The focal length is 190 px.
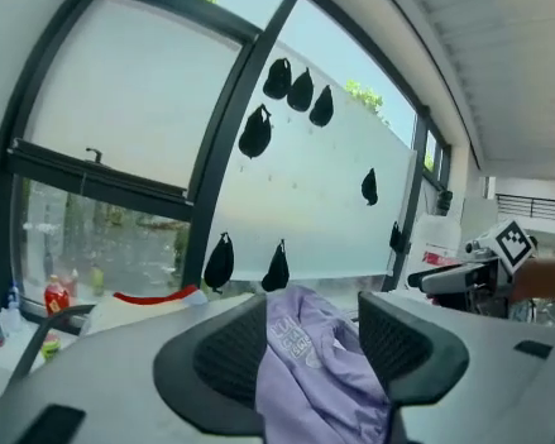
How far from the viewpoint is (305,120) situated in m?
0.950

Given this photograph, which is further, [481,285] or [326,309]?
[326,309]

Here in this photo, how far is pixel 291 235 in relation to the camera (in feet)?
3.472

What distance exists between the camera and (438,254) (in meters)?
0.751

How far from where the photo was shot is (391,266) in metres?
1.589

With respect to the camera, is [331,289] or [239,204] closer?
[239,204]

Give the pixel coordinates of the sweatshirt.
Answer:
[306,388]

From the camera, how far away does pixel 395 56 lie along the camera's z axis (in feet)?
3.361

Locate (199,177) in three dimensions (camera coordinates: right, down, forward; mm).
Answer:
(-307, -166, 720)

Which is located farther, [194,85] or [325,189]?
[325,189]

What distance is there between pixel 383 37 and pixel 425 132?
3.385ft

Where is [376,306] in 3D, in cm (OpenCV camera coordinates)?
(4.2, 3.9, 7.5)

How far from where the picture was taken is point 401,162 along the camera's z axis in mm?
1435

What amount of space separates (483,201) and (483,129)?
42.81 inches

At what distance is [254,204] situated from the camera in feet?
3.055

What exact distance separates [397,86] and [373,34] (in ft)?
1.759

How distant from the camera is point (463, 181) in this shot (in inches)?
66.87

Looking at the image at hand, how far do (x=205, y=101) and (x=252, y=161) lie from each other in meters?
0.333
